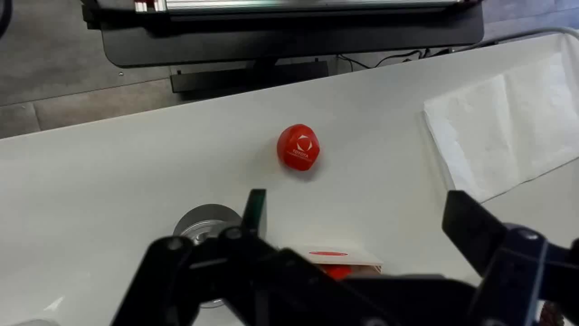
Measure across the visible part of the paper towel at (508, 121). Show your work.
True size ≈ 18.2 cm
Opposite edges: (490, 78), (533, 178)
Apparent size = √((533 − 490)² + (178 − 78)²) = 109 px
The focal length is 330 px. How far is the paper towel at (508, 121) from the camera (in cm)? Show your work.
Depth = focal length × true size / apparent size = 330 × 18.2 / 109 = 55.1 cm
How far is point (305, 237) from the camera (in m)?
0.47
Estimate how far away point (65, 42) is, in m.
1.08
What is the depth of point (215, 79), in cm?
109.0
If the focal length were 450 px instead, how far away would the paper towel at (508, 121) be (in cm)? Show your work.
Depth = focal length × true size / apparent size = 450 × 18.2 / 109 = 75.1 cm
